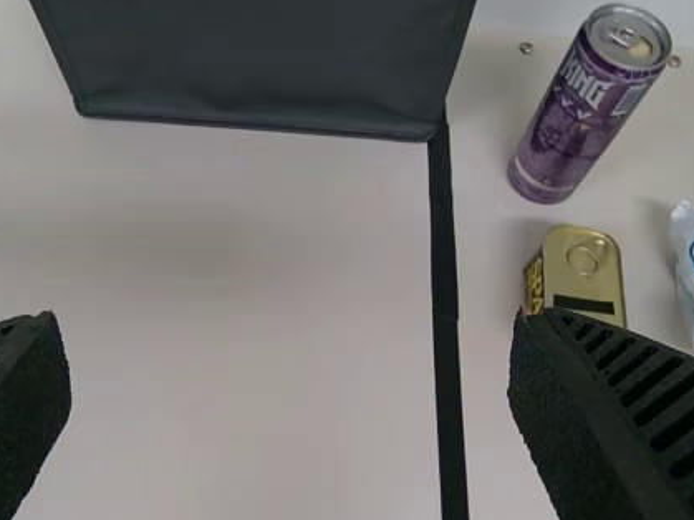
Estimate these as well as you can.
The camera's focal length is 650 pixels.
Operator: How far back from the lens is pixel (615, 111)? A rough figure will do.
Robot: 42 cm.
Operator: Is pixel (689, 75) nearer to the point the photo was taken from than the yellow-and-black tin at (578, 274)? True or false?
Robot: False.
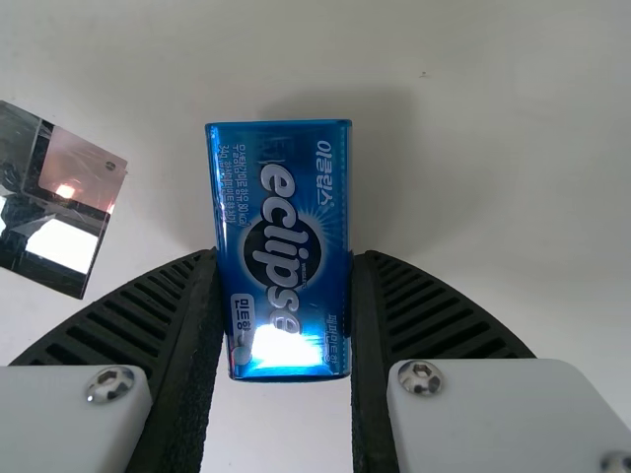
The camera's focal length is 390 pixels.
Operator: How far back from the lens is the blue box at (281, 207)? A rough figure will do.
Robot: 10 cm.
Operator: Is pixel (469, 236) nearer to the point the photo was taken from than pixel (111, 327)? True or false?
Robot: False.
